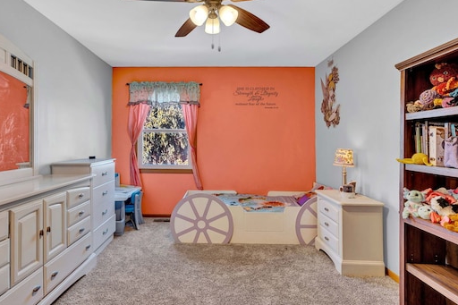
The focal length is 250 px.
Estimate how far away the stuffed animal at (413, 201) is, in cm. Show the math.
Edge pixels: (404, 187), (404, 218)
Real span ≈ 20.8 cm
Span in pixels = 218 - 187 = 31 px
Distance = focal length · real span / span in pixels = 250 · 20.8 / 31 = 167.7 cm
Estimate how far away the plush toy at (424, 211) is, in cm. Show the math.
Edge pixels: (424, 204), (424, 219)
Real span ≈ 10.0 cm
Span in pixels = 219 - 204 = 15 px
Distance = focal length · real span / span in pixels = 250 · 10.0 / 15 = 166.7 cm
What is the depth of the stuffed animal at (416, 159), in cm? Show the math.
Edge pixels: (396, 159), (430, 161)
Real span ≈ 22.4 cm
Span in pixels = √((430 - 396)² + (161 - 159)²) = 34 px
Distance = focal length · real span / span in pixels = 250 · 22.4 / 34 = 164.7 cm
